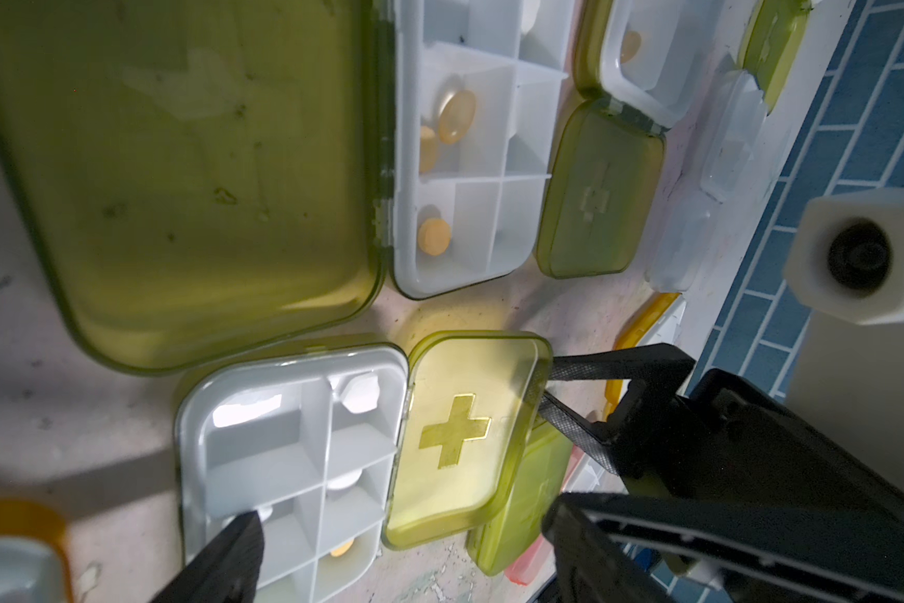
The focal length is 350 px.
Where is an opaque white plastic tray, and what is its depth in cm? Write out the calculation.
Pixel: (268, 437)
Endpoints: (181, 485), (390, 471)
Size in the image = √((390 - 181)² + (485 - 471)²) = 209 px
Real size ≈ 6.5 cm
Distance from the camera = focal length · real size / size in the image = 350 · 6.5 / 209 = 10.9 cm
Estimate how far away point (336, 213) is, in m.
0.094
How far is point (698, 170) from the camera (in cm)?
24.6
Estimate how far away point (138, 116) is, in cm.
6.5
